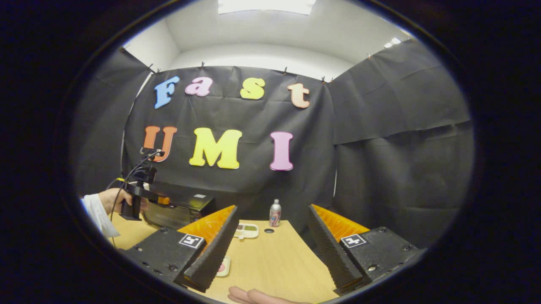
**Question:** Give me the depth of pixel (380, 206). (Unit: m)
**Answer:** 0.538 m

**Question:** Determine whether pixel (270, 241) is located at a distance greater than 0.8 m from the camera.
**Answer:** no

**Question:** Quick one: depth of pixel (256, 77) (m)?
**Answer:** 0.992 m

**Question:** Let me know whether pixel (308, 121) is farther from the camera than 0.48 m.
**Answer:** yes

**Question:** What distance separates pixel (372, 94) from the camera (m)?
**Answer:** 0.644 m

**Question:** How far is pixel (256, 77) to pixel (372, 206) (m)?
**Answer:** 1.386 m

**Question:** Tell me the distance between the camera and pixel (299, 55). (Unit: m)
**Answer:** 1.297 m

**Question:** For the log: distance between pixel (372, 94) and pixel (270, 241) (m)?
**Answer:** 1.154 m

